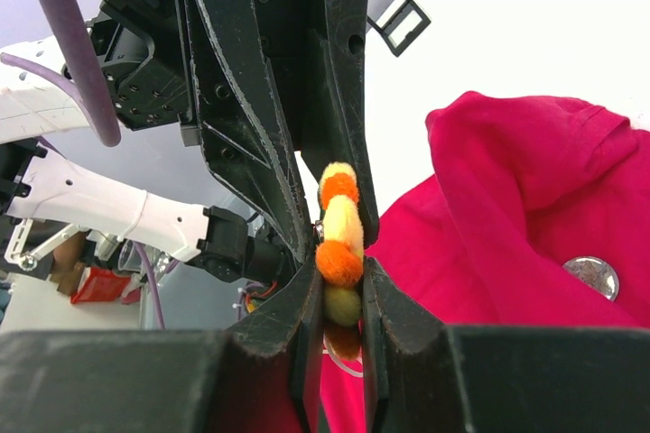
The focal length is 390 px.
Query: Left or right: in which direction does the red cloth @ (559, 187) need to move to be horizontally centred, with the camera kept still?
Result: left
Query: relative to the red cloth @ (559, 187), is the round mottled metal disc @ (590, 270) down or up in the photo
Result: down
Query: Is the round mottled metal disc currently positioned left of the claw? Yes or no?
Result: no
